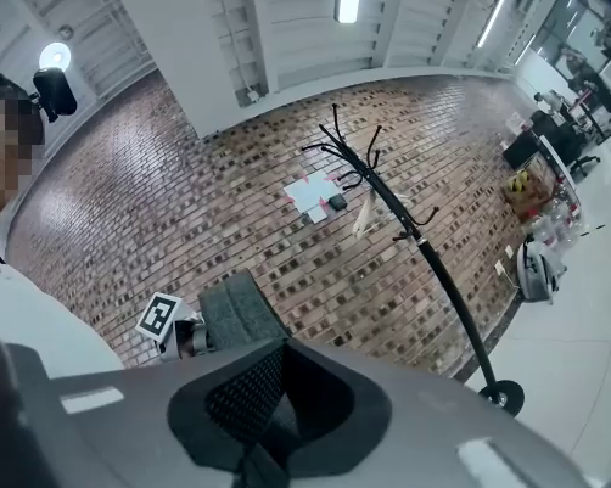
**Using depth, how far is the spot at (315, 306) from the spot at (313, 312)?**
around 35 mm

**The spot at (325, 173) is how far from the camera?**
around 1180 mm

**Give me the depth of the spot at (377, 236).**
around 1059 mm

**what is the distance from camera to the spot at (313, 83) minus the distance to the spot at (375, 230)**
around 452 mm

**Distance of the spot at (237, 332) from the lens?**
around 169 mm

**Compute the depth of the spot at (315, 306) in camera coordinates.**
around 942 mm

**What is the direct line distance between the spot at (237, 332) and the spot at (377, 236)?**
around 1029 mm

**Does the spot at (313, 312) lie beyond 2000 mm of the camera? Answer yes or no.**
no

